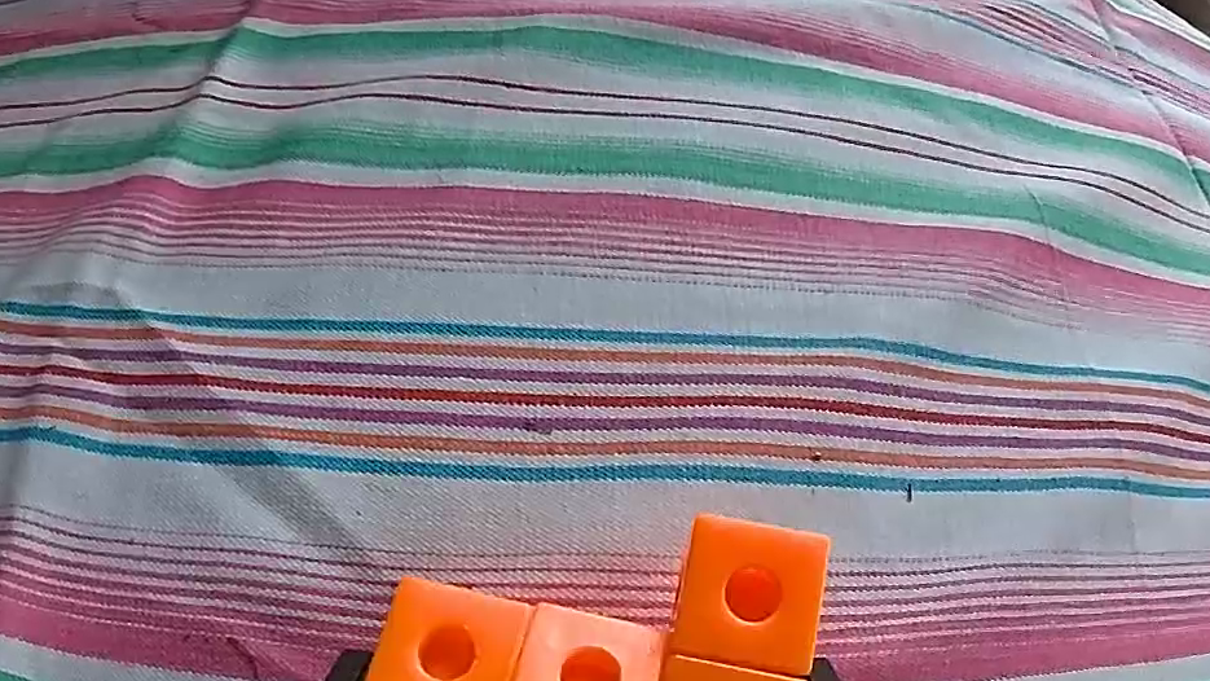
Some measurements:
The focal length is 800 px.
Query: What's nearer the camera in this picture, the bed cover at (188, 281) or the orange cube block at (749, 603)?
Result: the orange cube block
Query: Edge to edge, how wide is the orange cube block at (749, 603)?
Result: approximately 0.8 inches
